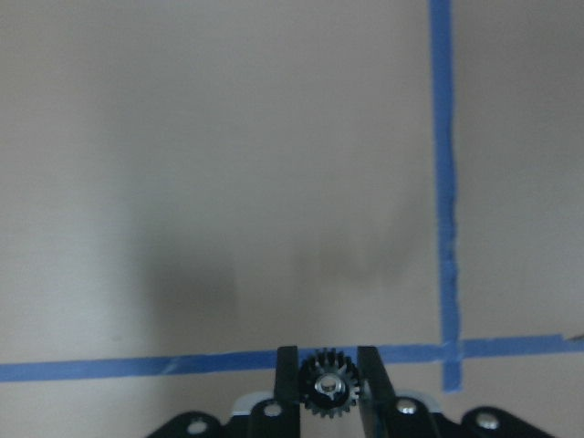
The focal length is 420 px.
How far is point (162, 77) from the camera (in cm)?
20.7
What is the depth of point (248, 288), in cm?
22.3
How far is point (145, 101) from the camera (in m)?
0.209
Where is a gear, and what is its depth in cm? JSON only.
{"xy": [329, 374], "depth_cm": 13.8}
